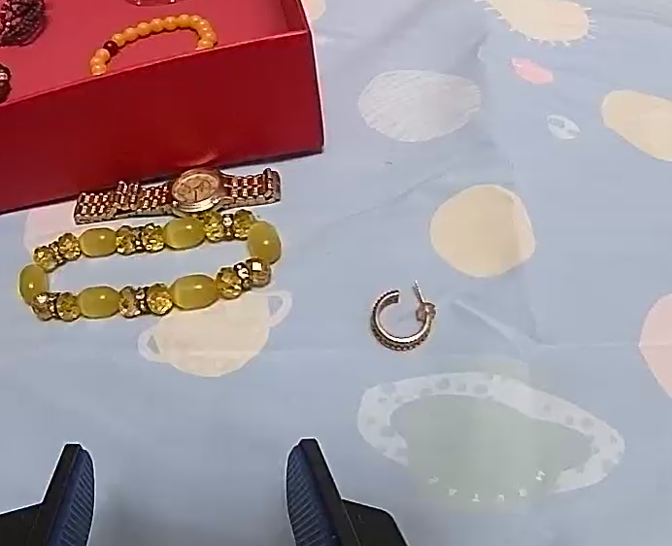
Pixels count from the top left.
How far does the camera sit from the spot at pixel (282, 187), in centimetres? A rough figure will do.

Looking through the camera, the spot at pixel (282, 187) is about 21 cm away.

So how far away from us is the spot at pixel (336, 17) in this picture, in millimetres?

In camera coordinates, the spot at pixel (336, 17) has a depth of 281 mm.

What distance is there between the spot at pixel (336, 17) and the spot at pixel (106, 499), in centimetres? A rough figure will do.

distance from the spot at pixel (336, 17) to the spot at pixel (106, 499) is roughly 24 cm

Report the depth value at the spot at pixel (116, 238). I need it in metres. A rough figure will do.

From the lens, the spot at pixel (116, 238) is about 0.20 m away.

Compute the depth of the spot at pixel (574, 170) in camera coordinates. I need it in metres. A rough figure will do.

Measured from the camera, the spot at pixel (574, 170) is 0.21 m away.

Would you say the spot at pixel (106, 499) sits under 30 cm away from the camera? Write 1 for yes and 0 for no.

1

